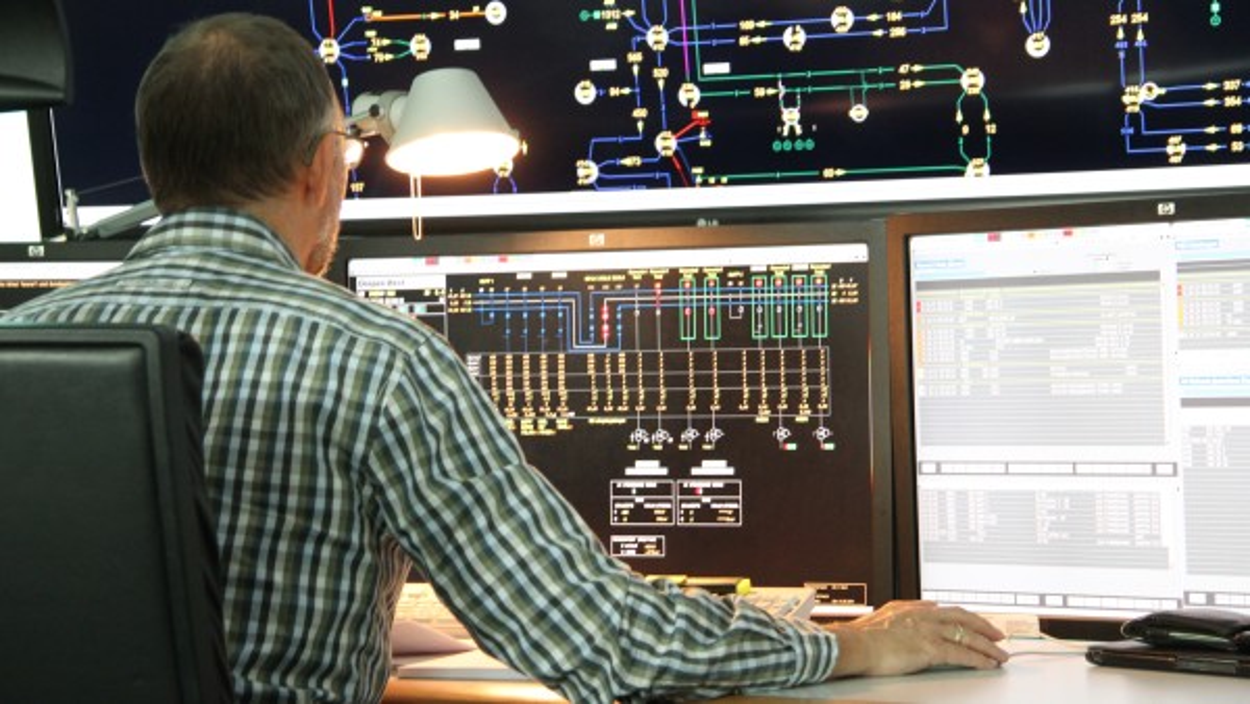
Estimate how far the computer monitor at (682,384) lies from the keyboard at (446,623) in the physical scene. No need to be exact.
roughly 1 ft
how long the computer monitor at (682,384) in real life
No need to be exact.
roughly 2 ft
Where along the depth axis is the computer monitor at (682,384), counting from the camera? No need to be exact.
roughly 8 ft
